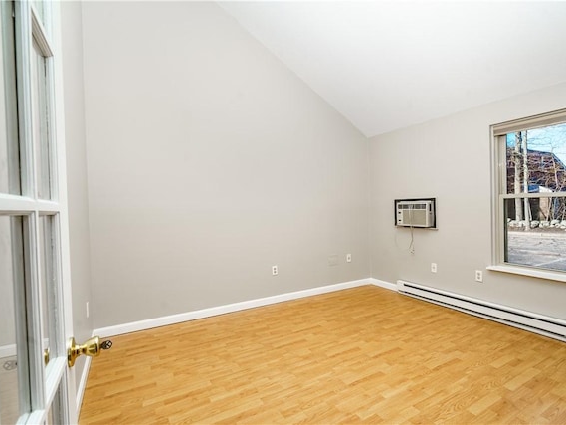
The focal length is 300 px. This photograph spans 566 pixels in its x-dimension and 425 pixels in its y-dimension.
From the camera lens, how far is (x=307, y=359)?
7.72ft

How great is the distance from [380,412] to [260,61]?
370cm

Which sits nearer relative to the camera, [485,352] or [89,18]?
[485,352]

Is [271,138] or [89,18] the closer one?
[89,18]

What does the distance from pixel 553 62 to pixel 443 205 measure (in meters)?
1.63

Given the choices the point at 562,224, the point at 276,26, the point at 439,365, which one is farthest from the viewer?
the point at 276,26

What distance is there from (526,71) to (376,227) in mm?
2479

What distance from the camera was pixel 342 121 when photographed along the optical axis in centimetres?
430

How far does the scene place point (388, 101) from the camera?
3672 mm

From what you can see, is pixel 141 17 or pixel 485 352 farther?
pixel 141 17

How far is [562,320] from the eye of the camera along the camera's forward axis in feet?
8.16

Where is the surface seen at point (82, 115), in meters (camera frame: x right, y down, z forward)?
(-1.70, -0.82, 2.62)

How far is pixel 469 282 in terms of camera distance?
3240 mm

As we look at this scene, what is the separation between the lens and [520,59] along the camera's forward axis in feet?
8.17

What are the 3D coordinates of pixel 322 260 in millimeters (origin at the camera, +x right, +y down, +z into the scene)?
(553, 657, 4121)

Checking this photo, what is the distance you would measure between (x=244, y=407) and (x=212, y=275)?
1.72 meters

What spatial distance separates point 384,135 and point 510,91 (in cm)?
161

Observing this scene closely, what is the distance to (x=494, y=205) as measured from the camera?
120 inches

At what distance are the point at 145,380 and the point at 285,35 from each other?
3607 mm

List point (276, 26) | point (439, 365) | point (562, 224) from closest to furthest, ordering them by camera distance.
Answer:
point (439, 365)
point (562, 224)
point (276, 26)

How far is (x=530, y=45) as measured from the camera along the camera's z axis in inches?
93.0

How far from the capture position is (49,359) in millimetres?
660

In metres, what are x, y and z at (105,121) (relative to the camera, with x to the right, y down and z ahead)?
(-1.66, -0.85, 2.89)
